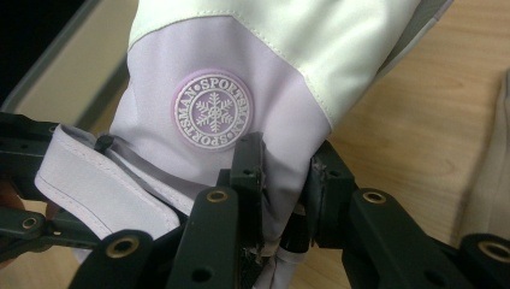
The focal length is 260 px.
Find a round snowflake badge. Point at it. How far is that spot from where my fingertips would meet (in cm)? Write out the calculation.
Where the fingertips would meet: at (275, 159), depth ≈ 11.2 cm
Round snowflake badge: at (213, 111), depth ≈ 8.3 cm
Forward = object depth - fingertip depth = 8.3 - 11.2 = -2.9 cm
Right of the fingertips ≈ -2.2 cm
Down from the fingertips ≈ -1.7 cm
Total distance = √(forward² + right² + down²) = √((-2.9)² + (-2.2)² + (-1.7)²) = 4.0 cm
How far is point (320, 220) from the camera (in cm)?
7.9
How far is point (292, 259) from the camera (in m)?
0.10
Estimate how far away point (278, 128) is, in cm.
8.6
